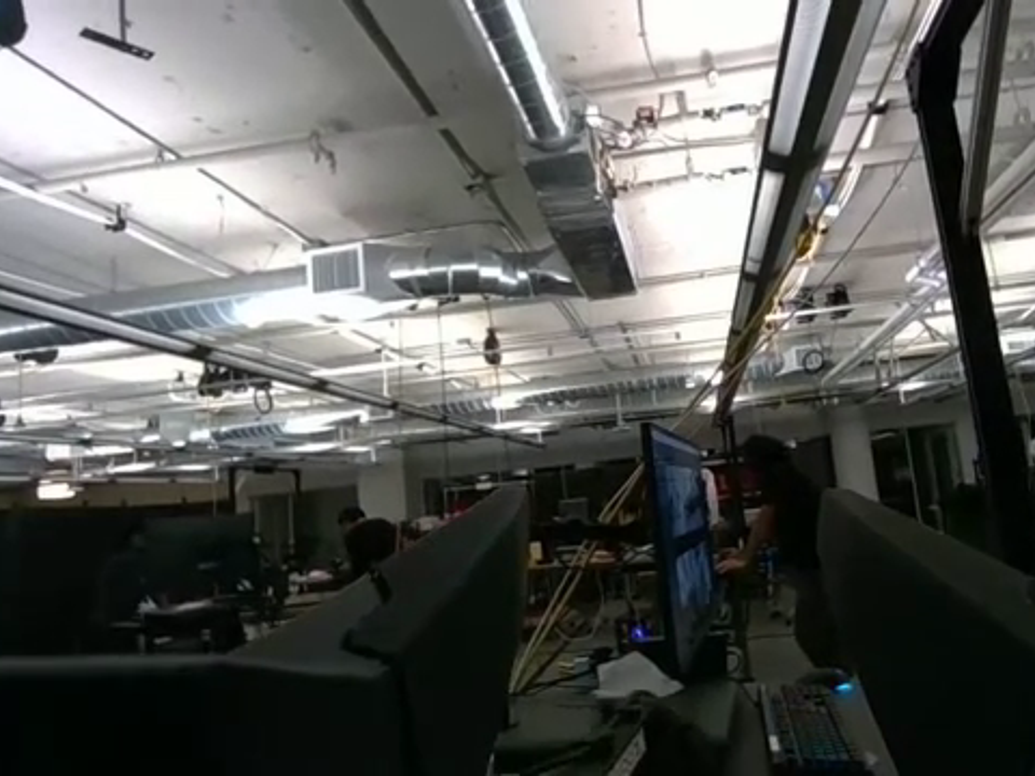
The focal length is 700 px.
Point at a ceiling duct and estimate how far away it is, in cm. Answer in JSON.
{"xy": [566, 160], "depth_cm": 272.1}
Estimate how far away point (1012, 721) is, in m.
0.062
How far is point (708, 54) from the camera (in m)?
2.777
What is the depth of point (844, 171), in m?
3.411
